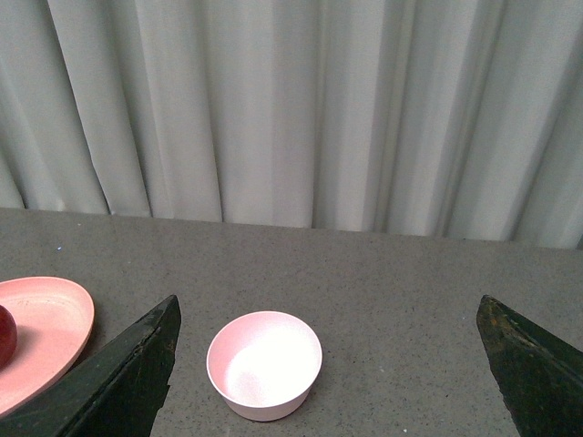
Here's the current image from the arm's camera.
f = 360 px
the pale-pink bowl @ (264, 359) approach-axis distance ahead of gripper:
0.221 metres
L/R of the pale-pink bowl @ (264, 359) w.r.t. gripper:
left
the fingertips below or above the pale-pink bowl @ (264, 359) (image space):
above
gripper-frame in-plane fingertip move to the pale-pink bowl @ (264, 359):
0.042 metres to the left, 0.293 metres down
